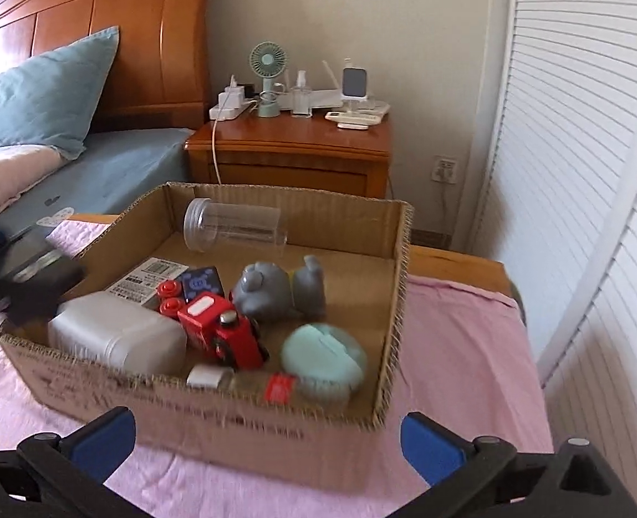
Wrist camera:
Question: How far from the camera would you say the surface at (436, 120) is in mm? Roughly is fine.
Answer: Maybe 1205 millimetres.

Question: Estimate the real-world distance between the surface at (518, 90) and the surface at (436, 120). (in mm) Roughly is fine.
Answer: Just about 310 millimetres.

Question: Measured from the camera, is the surface at (322, 279) farther than the surface at (401, 34)?
Answer: no

Question: Okay, the surface at (168, 387) versus the surface at (518, 90): which one's closer to the camera?
Answer: Looks like the surface at (168, 387).

